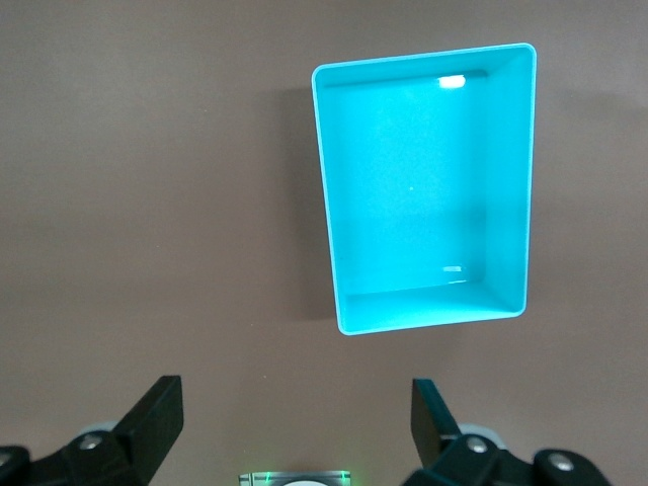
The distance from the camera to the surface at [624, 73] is 51.4 cm.
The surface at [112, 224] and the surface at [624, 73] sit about 72.6 cm from each other.
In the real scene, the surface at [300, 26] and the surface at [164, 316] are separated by 45.1 cm, point to point.
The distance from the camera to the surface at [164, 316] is 59.4 cm.
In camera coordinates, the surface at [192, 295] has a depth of 58.6 cm.
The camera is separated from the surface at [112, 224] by 55.3 cm.
